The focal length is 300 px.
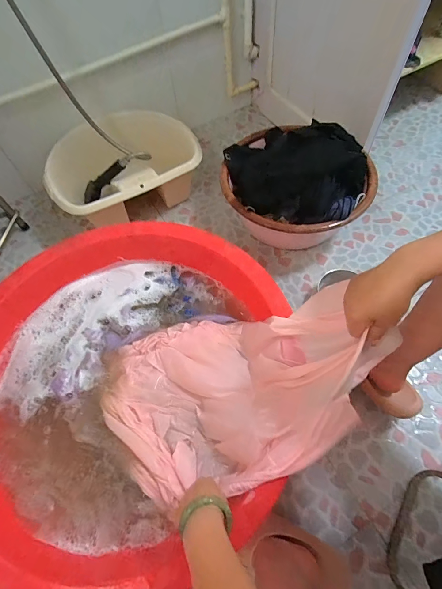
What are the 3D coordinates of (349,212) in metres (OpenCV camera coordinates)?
(0.313, -0.201, 0.738)

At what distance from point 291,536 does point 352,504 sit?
152mm

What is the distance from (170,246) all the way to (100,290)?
21.3cm

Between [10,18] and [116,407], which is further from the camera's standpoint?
[10,18]

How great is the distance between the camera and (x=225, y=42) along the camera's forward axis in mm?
999

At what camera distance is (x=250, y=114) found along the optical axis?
3.939 feet

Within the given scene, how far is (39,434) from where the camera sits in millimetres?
616

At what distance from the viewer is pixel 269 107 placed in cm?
115.3

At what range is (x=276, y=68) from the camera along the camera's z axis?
1019 mm

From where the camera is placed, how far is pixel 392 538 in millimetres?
561

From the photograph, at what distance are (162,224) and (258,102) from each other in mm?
789

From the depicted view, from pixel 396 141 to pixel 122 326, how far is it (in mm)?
1139

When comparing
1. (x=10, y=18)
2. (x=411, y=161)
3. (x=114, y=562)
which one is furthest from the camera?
(x=411, y=161)

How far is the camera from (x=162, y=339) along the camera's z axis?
0.685 meters

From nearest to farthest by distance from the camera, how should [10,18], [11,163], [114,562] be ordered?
1. [114,562]
2. [10,18]
3. [11,163]

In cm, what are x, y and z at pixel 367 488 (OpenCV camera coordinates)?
(28.8, 38.1, 59.4)

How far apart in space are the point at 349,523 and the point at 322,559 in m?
0.110

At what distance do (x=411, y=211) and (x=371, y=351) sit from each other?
0.736 metres

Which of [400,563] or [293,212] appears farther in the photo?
[293,212]

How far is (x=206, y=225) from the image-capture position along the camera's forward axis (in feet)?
3.169

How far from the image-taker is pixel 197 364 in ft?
2.116

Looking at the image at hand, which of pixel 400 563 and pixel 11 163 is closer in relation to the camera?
pixel 400 563

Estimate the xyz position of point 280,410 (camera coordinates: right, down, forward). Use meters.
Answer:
(0.100, 0.197, 0.515)
